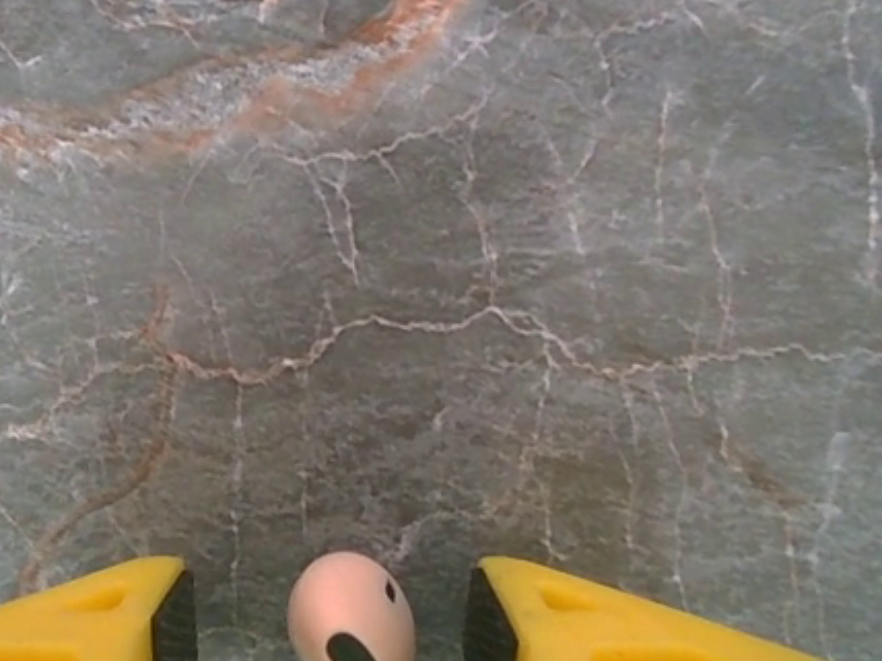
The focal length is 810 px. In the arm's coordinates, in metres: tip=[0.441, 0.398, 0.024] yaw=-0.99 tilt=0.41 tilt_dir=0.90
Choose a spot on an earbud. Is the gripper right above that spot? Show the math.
Earbud: at (351, 616)
Where the gripper would land: (332, 594)
Error right in the image: about 0.004 m
Error up in the image: about 0.002 m
Image right, in the arm's axes = (cos(yaw), sin(yaw)) = (cos(-0.99), sin(-0.99)) = (0.549, -0.836)
Image up, in the arm's axes = (-sin(yaw), cos(yaw)) = (0.836, 0.549)
Move = error right * image right + error up * image up = 0.004 * (0.549, -0.836) + 0.002 * (0.836, 0.549) = (0.004, -0.002) m
Target = tip + move = (0.441, 0.398) + (0.004, -0.002) = (0.445, 0.396) m
Distance to move = sqrt(0.004^2 + (-0.002)^2) = 0.004 m
Lined up (within 0.02 m)? 0.004 < 0.02, so yes
